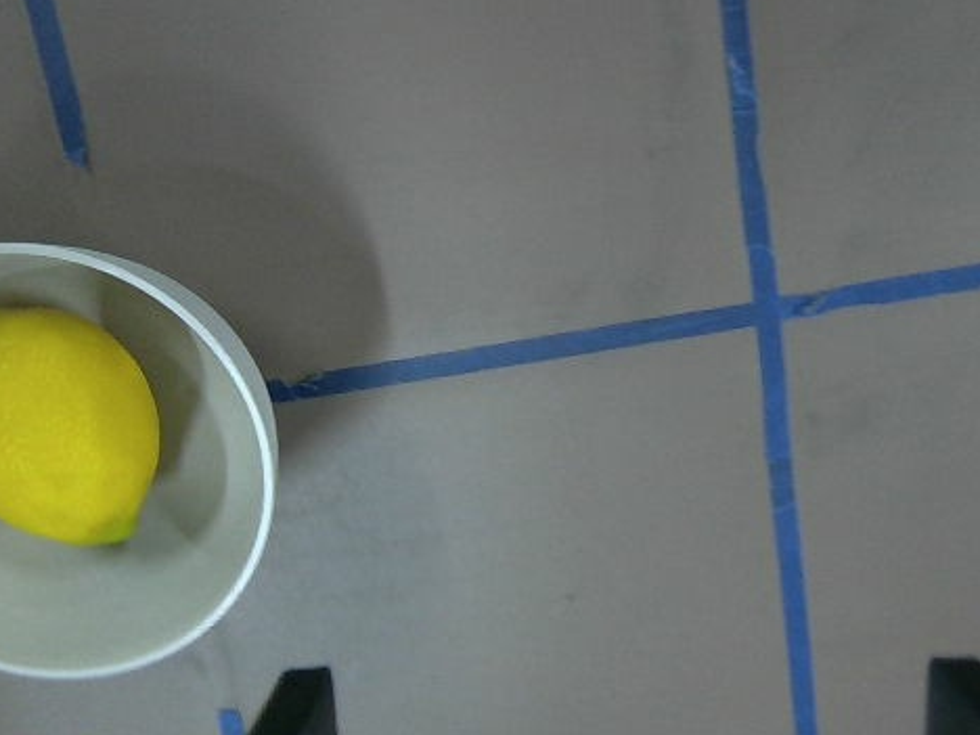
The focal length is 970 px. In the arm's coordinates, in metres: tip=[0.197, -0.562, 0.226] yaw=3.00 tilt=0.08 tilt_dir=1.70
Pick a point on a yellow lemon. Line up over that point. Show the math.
Yellow lemon: at (42, 413)
Going straight down, the gripper lands at: (571, 374)
Error right in the image ≈ -0.178 m
Error up in the image ≈ 0.004 m
Image right, in the arm's axes = (cos(yaw), sin(yaw)) = (cos(3.00), sin(3.00)) = (-0.990, 0.141)
Image up, in the arm's axes = (-sin(yaw), cos(yaw)) = (-0.141, -0.990)
Move = error right · image right + error up · image up = -0.178 · (-0.990, 0.141) + 0.004 · (-0.141, -0.990) = (0.176, -0.029) m
New position = tip + move = (0.197, -0.562) + (0.176, -0.029) = (0.373, -0.591) m
Distance to move = √(0.176² + (-0.029)²) = 0.178 m
Lined up already (within 0.02 m)? 0.178 ≥ 0.02, so no
